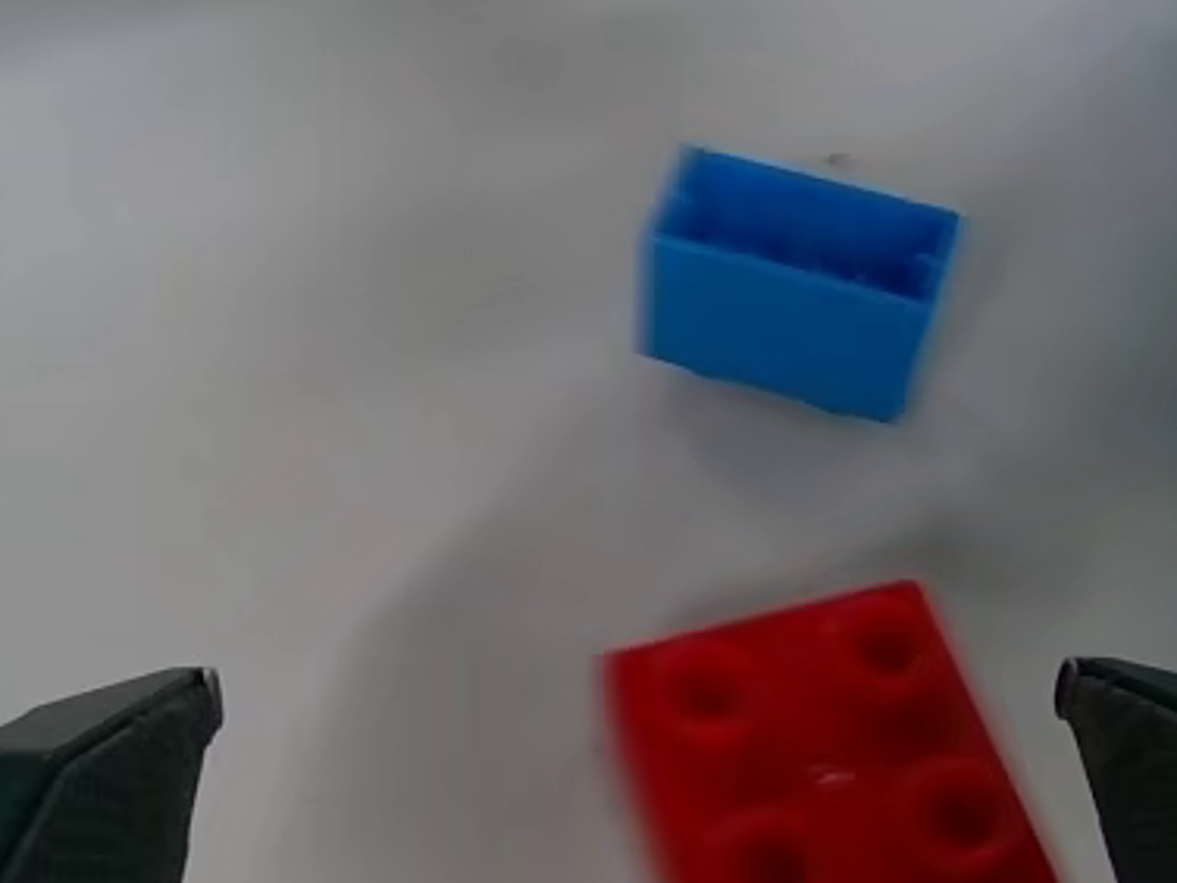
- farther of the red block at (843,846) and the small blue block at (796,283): The small blue block.
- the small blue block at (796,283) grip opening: 3.4 centimetres.
